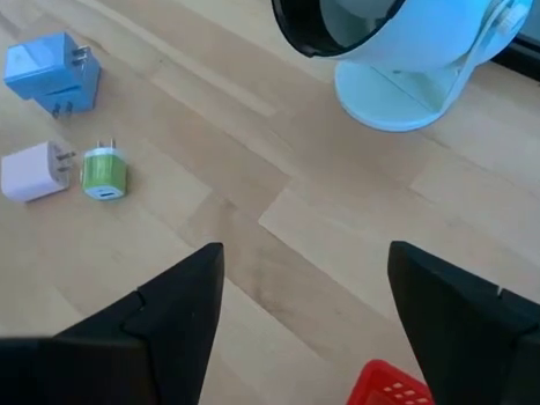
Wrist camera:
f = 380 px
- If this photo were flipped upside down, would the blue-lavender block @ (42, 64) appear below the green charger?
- yes
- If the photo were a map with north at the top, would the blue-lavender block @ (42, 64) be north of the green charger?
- yes
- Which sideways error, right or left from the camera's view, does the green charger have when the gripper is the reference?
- left
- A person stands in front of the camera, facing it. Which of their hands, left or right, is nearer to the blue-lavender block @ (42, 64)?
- right
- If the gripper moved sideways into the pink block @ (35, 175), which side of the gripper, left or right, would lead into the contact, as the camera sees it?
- left
